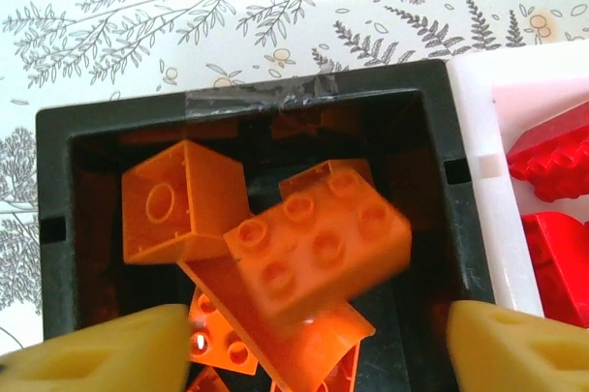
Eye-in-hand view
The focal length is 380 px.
Pointing the fingers straight at the orange brick at (315, 249) calls for a shift of 0.001m left and 0.005m up.
The picture puts the orange brick at (315, 249) at a depth of 0.113m.
Relative to where the gripper currently aims, the black bin at (57, 191) lies 0.072m left and 0.025m up.
Counting only the direction the gripper points, the black bin at (57, 191) is ahead of the jaw tips by 0.021m.
